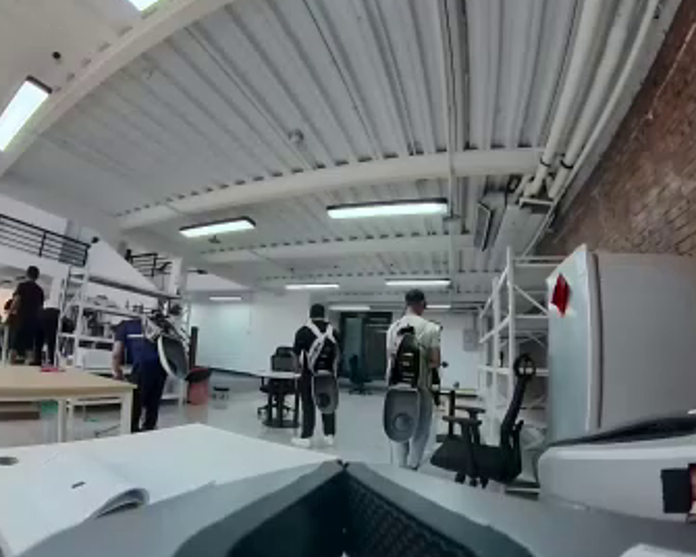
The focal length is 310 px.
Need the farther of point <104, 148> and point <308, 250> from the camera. point <308, 250>
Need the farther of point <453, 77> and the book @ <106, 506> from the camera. point <453, 77>
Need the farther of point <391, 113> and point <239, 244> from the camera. point <239, 244>
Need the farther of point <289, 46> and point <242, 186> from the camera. point <242, 186>
